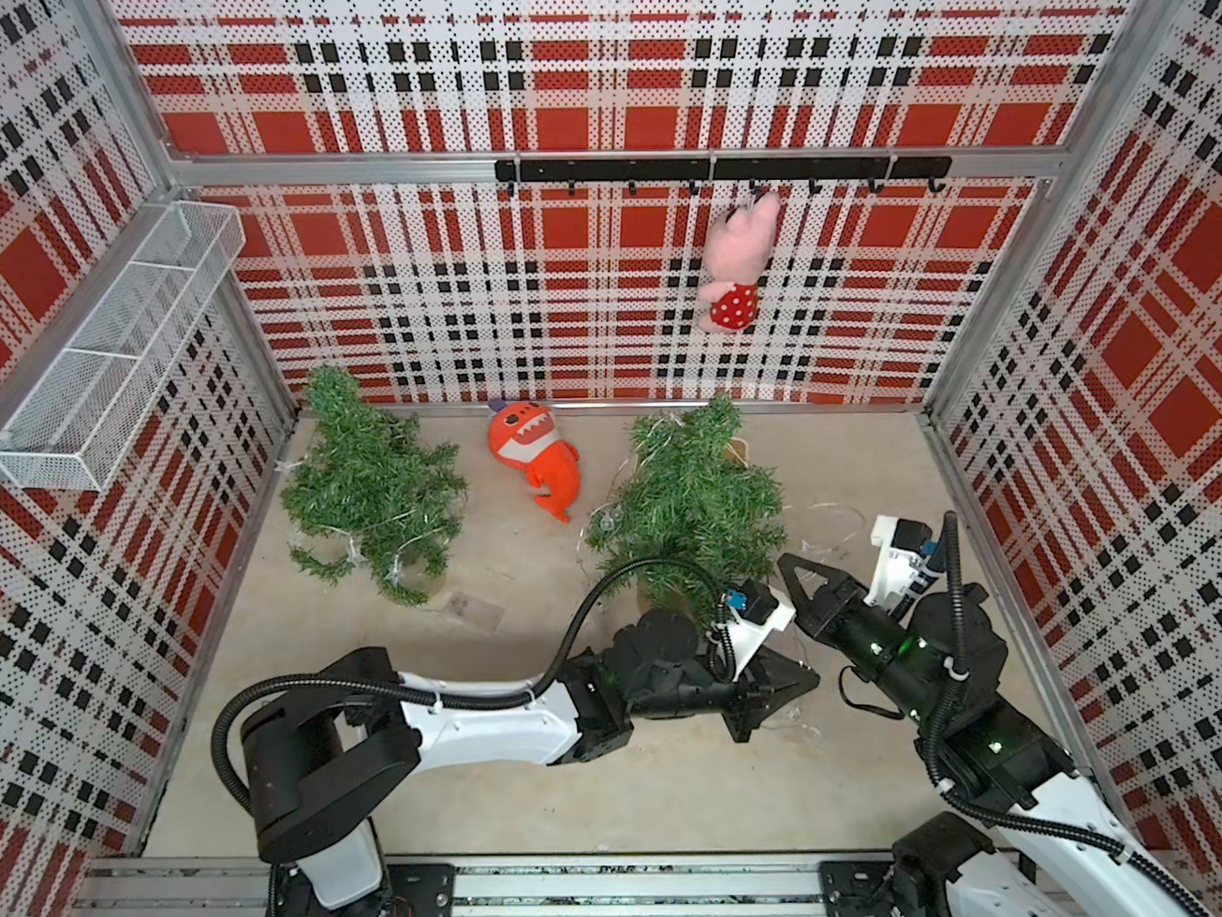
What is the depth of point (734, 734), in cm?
65.2
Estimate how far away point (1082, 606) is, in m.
0.921
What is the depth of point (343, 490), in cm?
80.2
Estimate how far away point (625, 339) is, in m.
1.192
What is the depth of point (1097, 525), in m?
0.893
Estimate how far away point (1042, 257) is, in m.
0.995
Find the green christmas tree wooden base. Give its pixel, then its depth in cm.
(378, 495), 77.6 cm
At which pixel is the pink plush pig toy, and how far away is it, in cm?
(739, 246), 94.3 cm
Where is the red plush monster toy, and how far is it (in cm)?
(526, 436), 108.8 cm
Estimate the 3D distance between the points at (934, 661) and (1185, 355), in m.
0.525
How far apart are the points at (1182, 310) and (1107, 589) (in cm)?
35.1
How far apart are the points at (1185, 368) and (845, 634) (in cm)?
51.6
